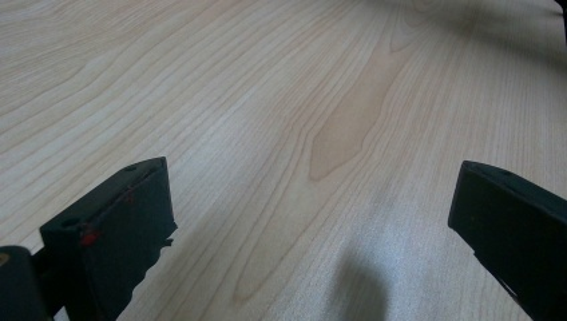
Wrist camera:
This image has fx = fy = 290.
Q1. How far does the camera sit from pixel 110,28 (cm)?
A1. 16.9 cm.

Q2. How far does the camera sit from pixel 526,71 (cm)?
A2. 21.9 cm.

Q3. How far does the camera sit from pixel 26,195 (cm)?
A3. 10.6 cm.

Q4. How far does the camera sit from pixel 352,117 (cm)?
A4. 15.9 cm.

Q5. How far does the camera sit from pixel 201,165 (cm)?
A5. 12.6 cm.

